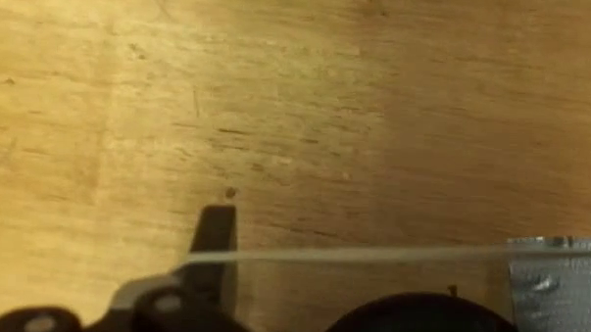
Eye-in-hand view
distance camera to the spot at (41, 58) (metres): 0.286
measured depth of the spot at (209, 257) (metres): 0.132
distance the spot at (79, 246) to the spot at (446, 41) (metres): 0.164
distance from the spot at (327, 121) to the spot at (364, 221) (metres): 0.041
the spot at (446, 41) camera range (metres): 0.282
